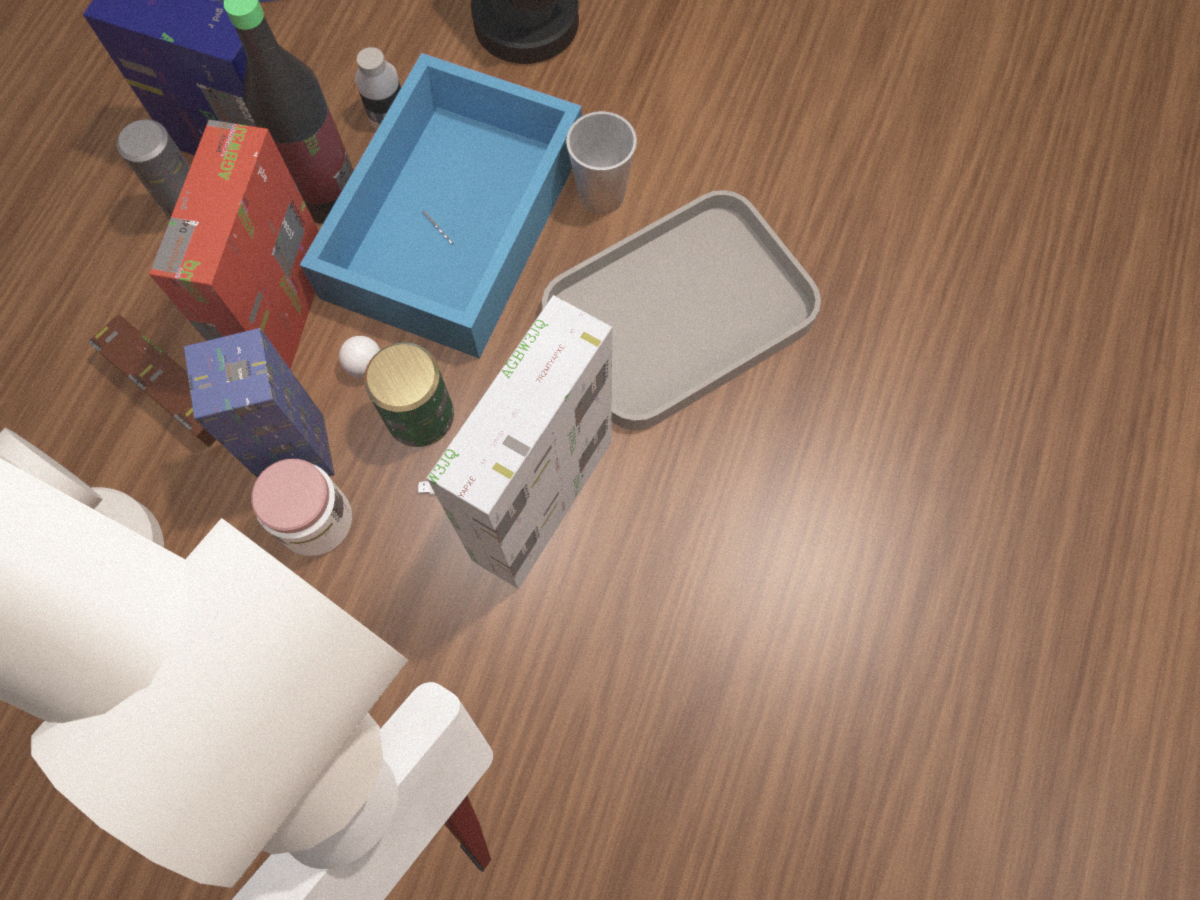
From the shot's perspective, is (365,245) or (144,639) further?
(365,245)

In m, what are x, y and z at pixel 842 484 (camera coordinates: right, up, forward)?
(0.256, -0.036, 1.051)

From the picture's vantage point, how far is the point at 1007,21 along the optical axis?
125.5cm

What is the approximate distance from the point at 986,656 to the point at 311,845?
753 mm

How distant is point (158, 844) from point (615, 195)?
2.949 ft

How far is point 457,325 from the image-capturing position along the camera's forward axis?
40.96 inches

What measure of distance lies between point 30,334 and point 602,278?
2.114ft

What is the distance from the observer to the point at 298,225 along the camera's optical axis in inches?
41.41

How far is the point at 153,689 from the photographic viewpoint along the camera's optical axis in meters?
0.370

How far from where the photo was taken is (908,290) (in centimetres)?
112.8

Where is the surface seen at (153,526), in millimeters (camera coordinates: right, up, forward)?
(-455, -78, 1016)

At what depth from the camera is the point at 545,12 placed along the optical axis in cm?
120.6

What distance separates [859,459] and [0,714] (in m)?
0.903

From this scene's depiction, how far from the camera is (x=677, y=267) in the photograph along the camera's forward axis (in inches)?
44.76

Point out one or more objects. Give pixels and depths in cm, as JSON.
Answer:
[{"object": "jar", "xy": [301, 507], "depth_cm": 94.7}, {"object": "box", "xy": [255, 403], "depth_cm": 86.0}]

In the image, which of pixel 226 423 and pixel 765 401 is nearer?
pixel 226 423

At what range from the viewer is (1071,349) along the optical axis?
110.2cm
